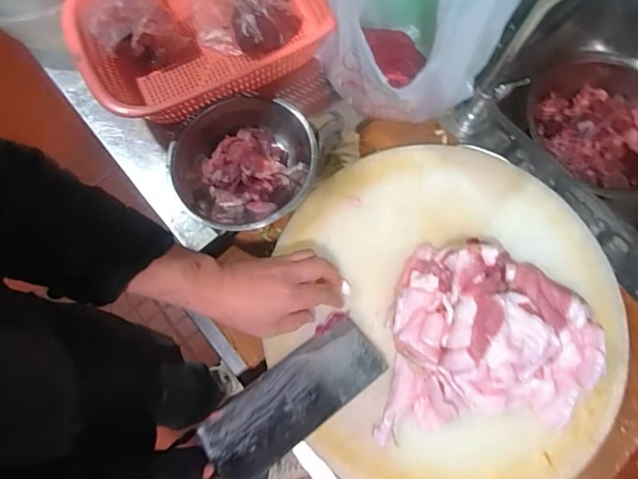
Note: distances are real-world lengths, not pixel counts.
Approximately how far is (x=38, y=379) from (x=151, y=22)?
47.8 centimetres

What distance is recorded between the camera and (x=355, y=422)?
524mm

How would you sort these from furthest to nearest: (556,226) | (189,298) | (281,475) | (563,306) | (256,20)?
(281,475) > (256,20) > (556,226) > (563,306) > (189,298)

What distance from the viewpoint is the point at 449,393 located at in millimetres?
504

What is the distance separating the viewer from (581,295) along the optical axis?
54.4 centimetres

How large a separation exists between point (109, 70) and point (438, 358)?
0.571 m

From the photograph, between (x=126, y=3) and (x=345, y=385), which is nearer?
(x=345, y=385)

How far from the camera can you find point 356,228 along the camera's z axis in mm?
580

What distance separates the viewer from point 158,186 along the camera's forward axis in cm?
62.7

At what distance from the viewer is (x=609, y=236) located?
64.6 centimetres

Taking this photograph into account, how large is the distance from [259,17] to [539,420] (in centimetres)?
62.2

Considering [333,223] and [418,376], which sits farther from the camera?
[333,223]

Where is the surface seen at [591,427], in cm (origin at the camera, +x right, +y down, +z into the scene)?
(29.9, 20.3, 51.8)

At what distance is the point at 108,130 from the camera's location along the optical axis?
65.0 cm

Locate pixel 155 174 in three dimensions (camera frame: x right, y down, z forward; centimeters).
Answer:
(-22.6, -9.3, 63.0)

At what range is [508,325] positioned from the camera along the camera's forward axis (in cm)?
48.7

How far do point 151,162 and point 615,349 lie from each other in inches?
24.73

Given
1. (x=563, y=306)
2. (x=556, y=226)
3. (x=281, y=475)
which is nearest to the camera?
(x=563, y=306)

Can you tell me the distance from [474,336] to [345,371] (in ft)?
0.471

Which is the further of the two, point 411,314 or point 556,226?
point 556,226

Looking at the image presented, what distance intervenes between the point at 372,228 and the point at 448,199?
0.107 meters

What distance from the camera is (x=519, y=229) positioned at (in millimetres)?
576

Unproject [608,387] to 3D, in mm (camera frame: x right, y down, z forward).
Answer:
(320, 160, 517)
